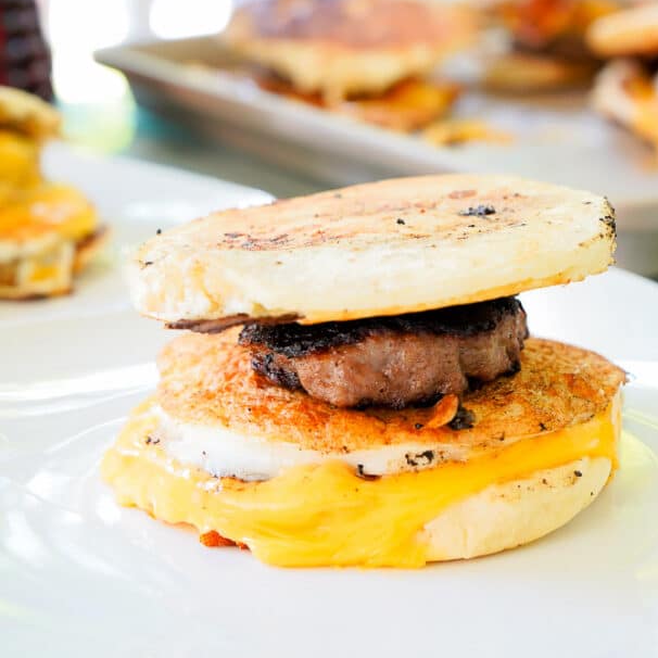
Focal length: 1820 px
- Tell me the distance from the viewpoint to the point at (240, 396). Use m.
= 0.373
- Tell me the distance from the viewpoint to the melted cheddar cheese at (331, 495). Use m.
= 0.353
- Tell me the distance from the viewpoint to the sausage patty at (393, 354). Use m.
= 0.362
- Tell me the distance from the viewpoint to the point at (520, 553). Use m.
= 0.358
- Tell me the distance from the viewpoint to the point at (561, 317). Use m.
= 0.462
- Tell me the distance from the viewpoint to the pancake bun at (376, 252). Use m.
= 0.340
